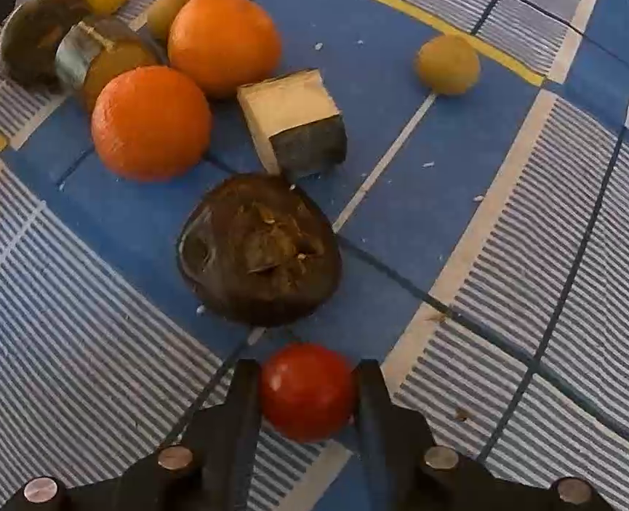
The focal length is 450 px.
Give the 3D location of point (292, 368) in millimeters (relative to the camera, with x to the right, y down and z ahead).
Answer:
(-5, 29, 110)

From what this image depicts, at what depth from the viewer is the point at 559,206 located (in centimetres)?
14.4

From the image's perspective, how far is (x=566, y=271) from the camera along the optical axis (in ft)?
0.448

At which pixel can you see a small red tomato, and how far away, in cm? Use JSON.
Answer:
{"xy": [307, 391], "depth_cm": 10.8}

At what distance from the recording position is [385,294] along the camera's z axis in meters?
0.136

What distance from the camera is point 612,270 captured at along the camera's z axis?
13.6 centimetres

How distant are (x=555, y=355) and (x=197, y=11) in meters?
0.166

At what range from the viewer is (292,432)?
0.109 m

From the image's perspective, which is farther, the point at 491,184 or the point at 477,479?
the point at 491,184

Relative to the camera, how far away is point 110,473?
0.117 metres

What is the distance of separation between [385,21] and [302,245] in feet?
0.385

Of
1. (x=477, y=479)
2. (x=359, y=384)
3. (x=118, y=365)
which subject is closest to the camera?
(x=477, y=479)

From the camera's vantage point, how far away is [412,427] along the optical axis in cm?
9.1

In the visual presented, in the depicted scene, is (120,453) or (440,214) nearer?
(120,453)

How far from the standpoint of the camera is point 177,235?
143 millimetres

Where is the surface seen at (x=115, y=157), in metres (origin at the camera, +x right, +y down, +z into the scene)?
(-0.062, -0.031, 0.127)

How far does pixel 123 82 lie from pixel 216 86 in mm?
33
